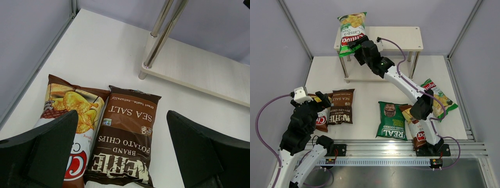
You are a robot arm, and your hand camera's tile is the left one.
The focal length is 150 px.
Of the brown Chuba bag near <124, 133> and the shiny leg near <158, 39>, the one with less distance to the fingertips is the brown Chuba bag.
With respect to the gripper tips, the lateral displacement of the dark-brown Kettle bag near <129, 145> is 10 mm to the right.
